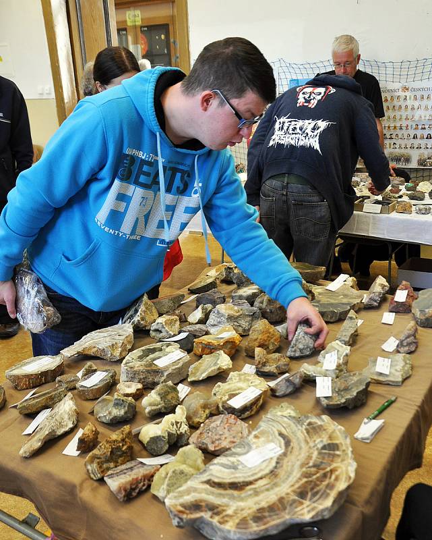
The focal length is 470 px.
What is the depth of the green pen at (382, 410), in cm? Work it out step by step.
Edge pixels: (367, 422), (395, 396)
Actual size parallel to the image plane ≈ 9.9 cm
Size in pixels = √((395 - 367)² + (422 - 396)²) = 38 px
Distance from the camera = focal length × actual size / size in pixels = 470 × 9.9 / 38 = 122.4 cm
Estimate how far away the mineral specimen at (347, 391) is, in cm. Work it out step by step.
Edge pixels: (317, 398), (366, 398)
Actual size parallel to the image plane ≈ 13.0 cm
Size in pixels = 366 - 317 = 49 px
Distance from the camera = focal length × actual size / size in pixels = 470 × 13.0 / 49 = 124.7 cm
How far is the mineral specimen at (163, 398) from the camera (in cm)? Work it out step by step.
Edge pixels: (141, 406), (179, 393)
Actual size parallel to the image plane ≈ 10.6 cm
Size in pixels = √((179 - 141)² + (406 - 393)²) = 40 px
Distance from the camera = focal length × actual size / size in pixels = 470 × 10.6 / 40 = 124.5 cm
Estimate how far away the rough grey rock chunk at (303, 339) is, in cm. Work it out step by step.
Edge pixels: (301, 323), (301, 358)
Actual size parallel to the image plane ≈ 11.1 cm
Size in pixels = 358 - 323 = 35 px
Distance from the camera = focal length × actual size / size in pixels = 470 × 11.1 / 35 = 149.1 cm
